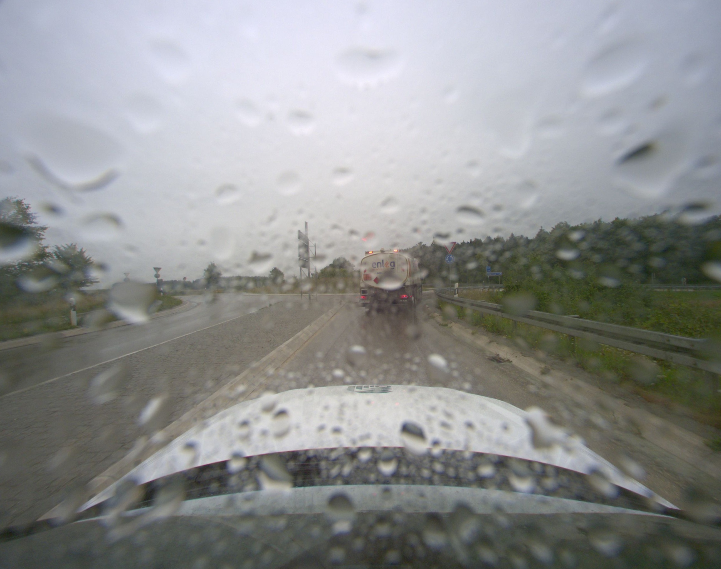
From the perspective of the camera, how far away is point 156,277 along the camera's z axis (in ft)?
113

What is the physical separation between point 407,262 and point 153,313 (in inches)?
532

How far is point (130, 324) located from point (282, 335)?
939cm

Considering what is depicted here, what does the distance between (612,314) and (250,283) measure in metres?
60.1

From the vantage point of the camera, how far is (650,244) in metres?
44.7

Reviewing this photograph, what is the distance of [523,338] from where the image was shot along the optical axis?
5849 mm

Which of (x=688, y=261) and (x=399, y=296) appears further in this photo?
(x=688, y=261)

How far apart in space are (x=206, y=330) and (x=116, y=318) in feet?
24.1

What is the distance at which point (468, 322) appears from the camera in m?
8.80

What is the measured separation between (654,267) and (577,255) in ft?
129

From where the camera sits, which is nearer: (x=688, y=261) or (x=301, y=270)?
(x=301, y=270)

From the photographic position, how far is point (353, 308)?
12996 mm

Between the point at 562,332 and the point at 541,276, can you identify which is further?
the point at 541,276

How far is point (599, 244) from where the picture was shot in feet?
161

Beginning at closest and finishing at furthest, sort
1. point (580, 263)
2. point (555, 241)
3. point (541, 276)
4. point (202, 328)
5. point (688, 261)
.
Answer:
point (202, 328) → point (541, 276) → point (580, 263) → point (555, 241) → point (688, 261)

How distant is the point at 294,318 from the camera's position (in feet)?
33.1

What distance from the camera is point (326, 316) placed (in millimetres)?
11062

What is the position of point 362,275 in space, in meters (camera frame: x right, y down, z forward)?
(-0.18, -0.35, 13.09)

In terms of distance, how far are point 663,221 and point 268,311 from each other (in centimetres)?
6916

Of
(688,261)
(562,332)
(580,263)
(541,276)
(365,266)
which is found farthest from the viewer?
(688,261)

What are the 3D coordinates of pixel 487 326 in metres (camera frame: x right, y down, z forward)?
(3.33, 1.18, 7.36)

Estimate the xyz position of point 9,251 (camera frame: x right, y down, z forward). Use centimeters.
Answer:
(-1924, -170, 1458)

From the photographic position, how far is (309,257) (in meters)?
16.0
